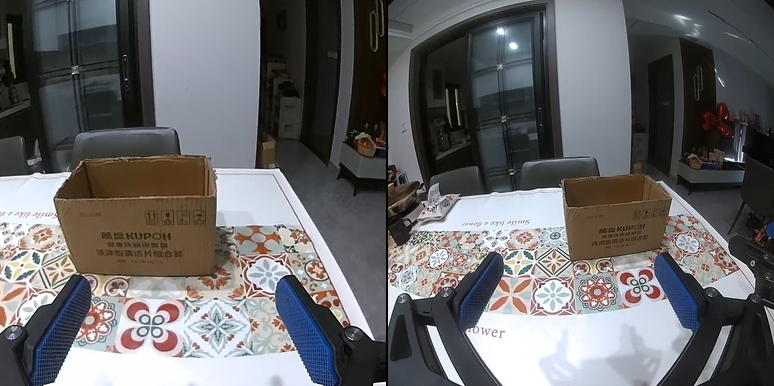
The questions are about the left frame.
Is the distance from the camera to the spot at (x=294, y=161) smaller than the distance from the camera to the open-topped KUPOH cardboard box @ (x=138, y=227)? No
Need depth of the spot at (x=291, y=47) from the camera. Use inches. 125.7
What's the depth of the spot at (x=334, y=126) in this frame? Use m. 2.535
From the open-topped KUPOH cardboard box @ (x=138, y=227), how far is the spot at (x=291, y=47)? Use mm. 3815
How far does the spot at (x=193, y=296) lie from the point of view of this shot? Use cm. 38.5
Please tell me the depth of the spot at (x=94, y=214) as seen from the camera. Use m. 0.356
